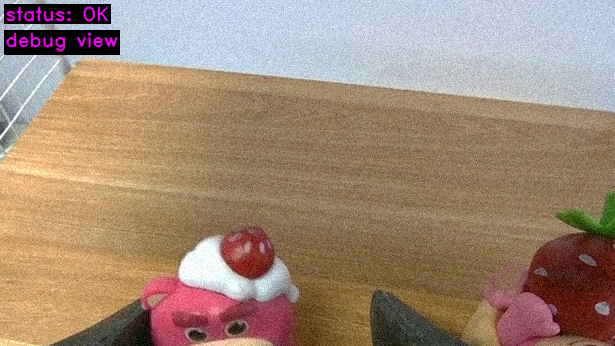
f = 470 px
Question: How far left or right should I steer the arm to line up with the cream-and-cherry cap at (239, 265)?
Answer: 0.007 metres to the left

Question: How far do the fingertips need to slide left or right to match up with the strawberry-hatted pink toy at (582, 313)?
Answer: 0.082 metres to the right

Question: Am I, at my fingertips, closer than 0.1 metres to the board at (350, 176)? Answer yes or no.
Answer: Yes

